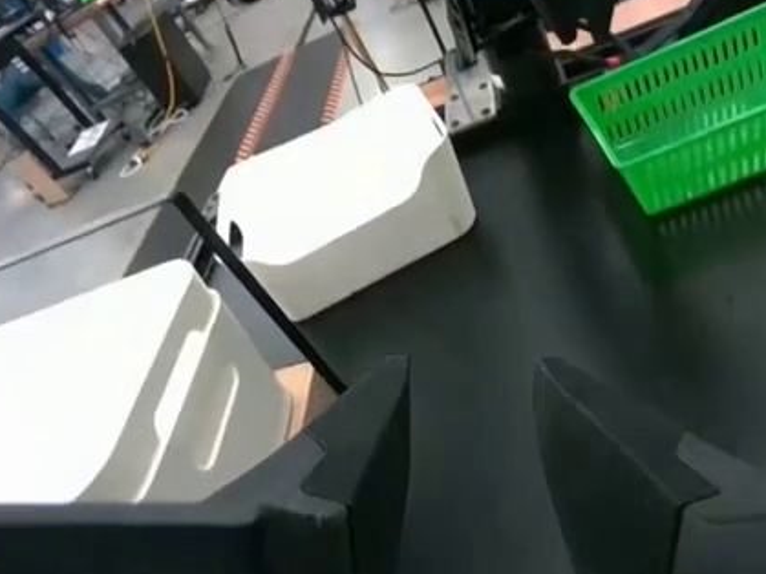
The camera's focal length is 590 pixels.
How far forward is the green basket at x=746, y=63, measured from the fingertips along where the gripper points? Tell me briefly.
Close to 35.2 centimeters.
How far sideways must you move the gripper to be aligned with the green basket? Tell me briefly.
It's 22.3 centimeters right.
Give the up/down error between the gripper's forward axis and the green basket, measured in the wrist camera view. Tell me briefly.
That's 5.6 centimeters up, gripper frame.
